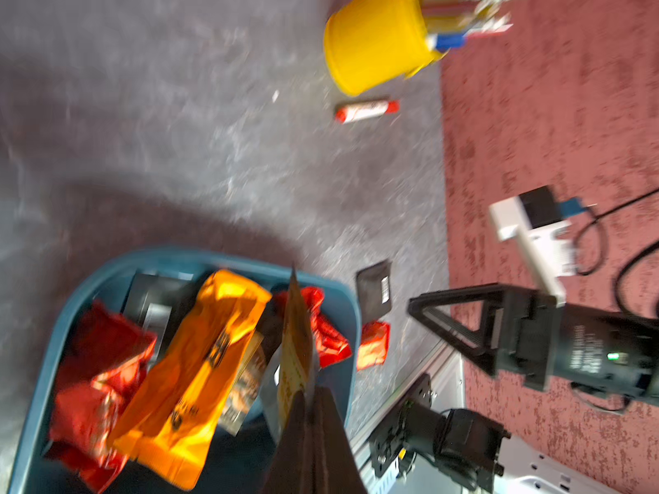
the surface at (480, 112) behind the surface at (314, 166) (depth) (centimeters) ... 28.4
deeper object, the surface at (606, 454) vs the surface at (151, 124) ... surface at (606, 454)
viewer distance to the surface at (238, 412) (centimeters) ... 22.3
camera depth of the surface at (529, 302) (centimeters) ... 21.4
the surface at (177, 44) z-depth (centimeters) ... 21.5
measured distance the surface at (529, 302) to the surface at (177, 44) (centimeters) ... 33.0
